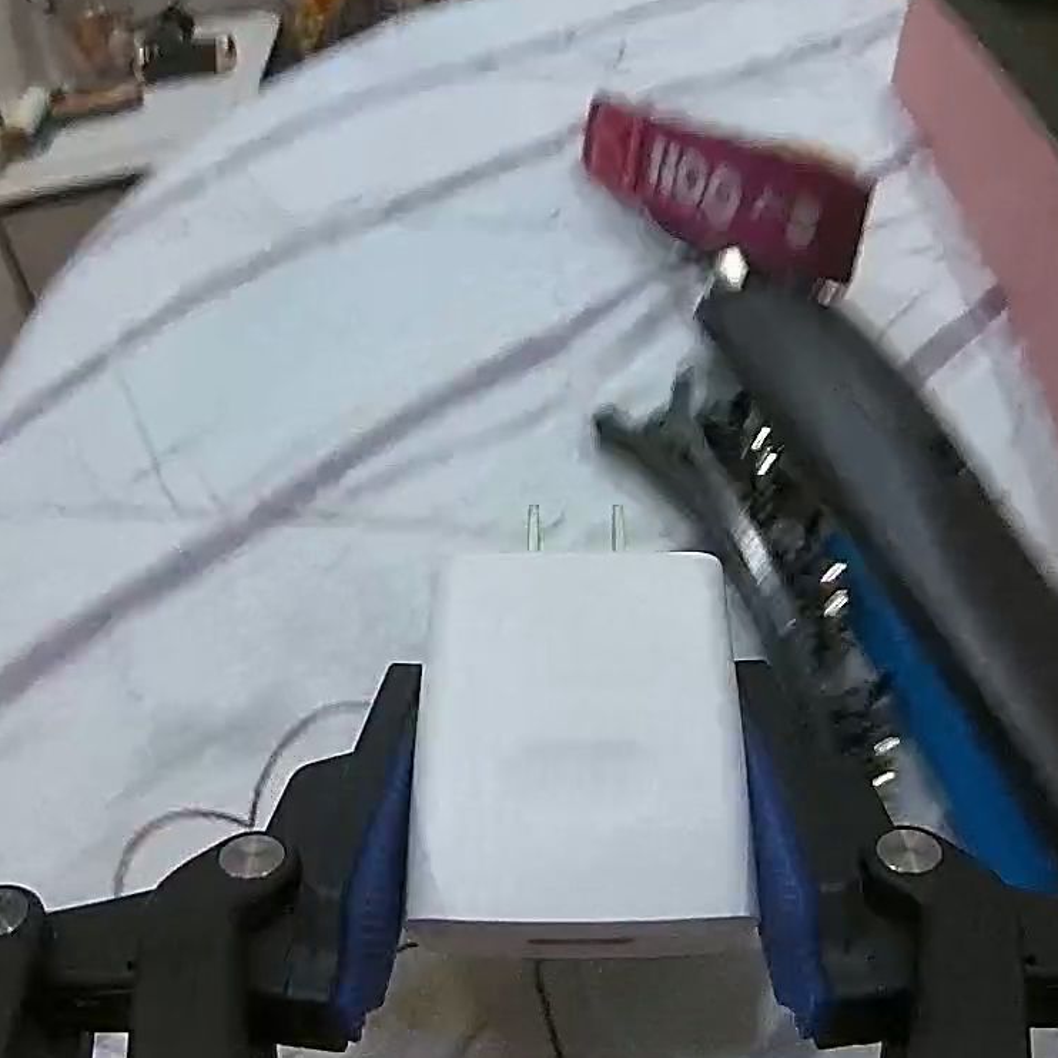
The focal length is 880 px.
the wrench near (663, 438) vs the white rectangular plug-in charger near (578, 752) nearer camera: The white rectangular plug-in charger
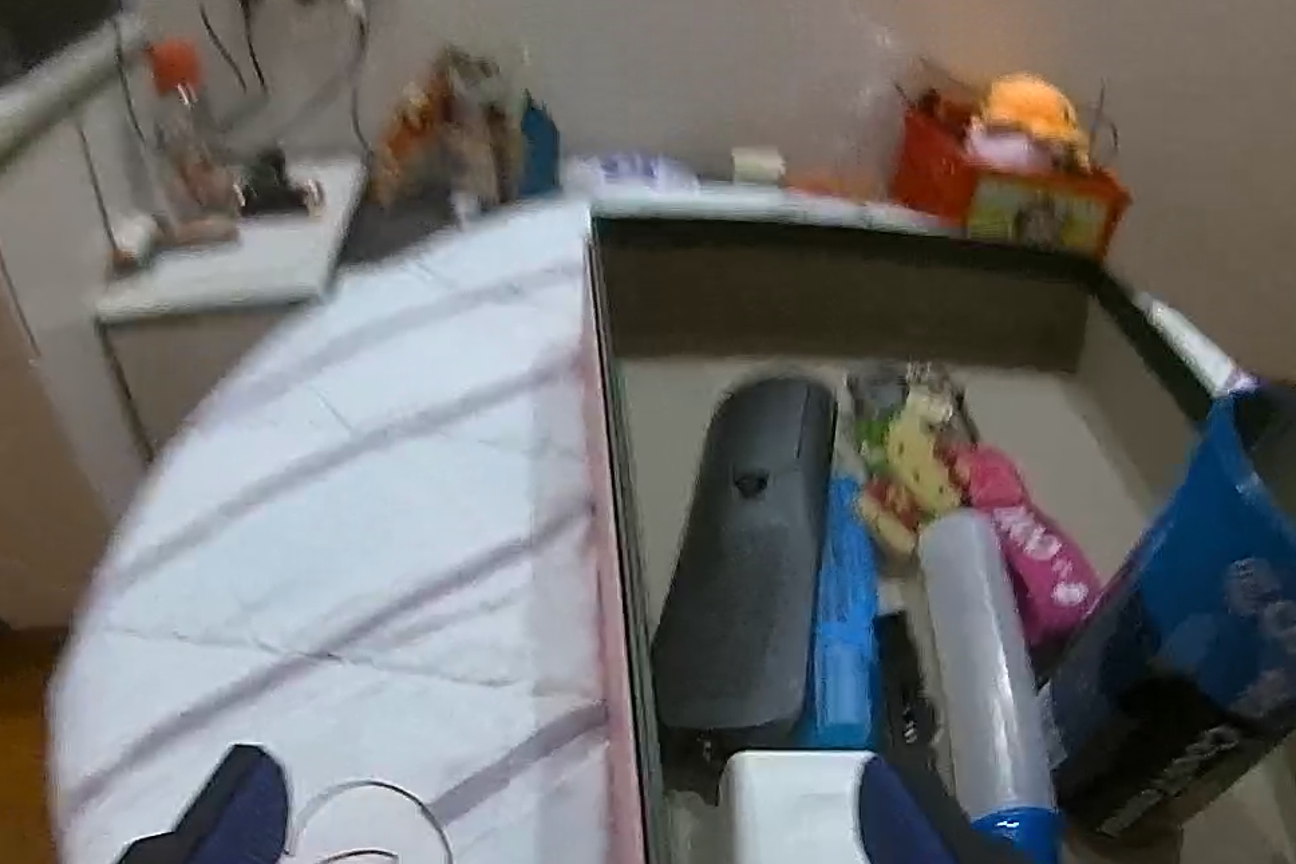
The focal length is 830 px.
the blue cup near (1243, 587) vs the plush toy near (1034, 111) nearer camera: The blue cup
